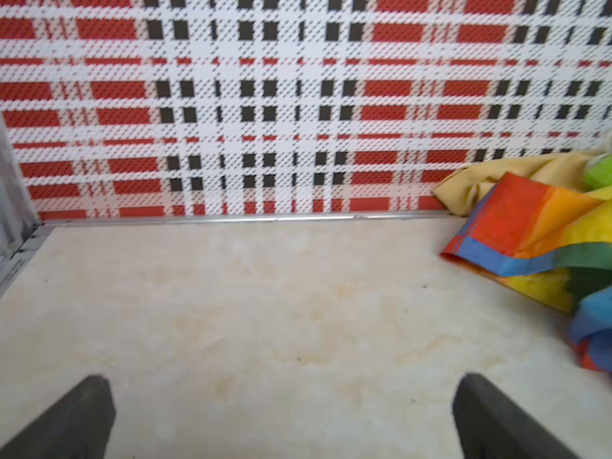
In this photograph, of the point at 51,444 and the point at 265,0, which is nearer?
the point at 51,444

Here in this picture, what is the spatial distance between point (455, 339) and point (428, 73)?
1.068ft

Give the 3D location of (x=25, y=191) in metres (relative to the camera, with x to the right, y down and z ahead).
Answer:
(-0.402, -0.051, 0.482)

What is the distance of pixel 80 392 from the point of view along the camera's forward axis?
9.1cm

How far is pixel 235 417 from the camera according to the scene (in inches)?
11.77

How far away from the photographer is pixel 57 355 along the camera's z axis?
32.7 centimetres

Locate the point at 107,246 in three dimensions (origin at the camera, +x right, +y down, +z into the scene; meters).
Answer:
(-0.258, 0.019, 0.451)

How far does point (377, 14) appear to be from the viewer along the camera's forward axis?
43.8 cm

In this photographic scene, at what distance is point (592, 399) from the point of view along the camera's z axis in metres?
0.339

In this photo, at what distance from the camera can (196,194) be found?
0.541 metres

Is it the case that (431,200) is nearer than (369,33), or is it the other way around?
(369,33)

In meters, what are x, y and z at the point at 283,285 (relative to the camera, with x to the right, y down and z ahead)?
(-0.027, 0.058, 0.419)

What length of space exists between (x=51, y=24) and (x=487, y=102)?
58.6 centimetres

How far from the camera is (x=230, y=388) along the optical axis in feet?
1.042

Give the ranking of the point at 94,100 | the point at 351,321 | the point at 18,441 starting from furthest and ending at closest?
the point at 94,100, the point at 351,321, the point at 18,441

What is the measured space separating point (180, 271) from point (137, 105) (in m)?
0.216

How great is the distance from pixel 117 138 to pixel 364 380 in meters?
0.417

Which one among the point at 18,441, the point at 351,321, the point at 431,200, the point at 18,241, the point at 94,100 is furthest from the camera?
the point at 431,200

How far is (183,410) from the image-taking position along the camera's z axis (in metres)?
0.299

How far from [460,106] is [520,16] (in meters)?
0.124

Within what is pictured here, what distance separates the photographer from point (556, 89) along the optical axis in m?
0.536

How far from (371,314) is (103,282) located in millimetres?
301

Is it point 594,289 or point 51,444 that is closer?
point 51,444
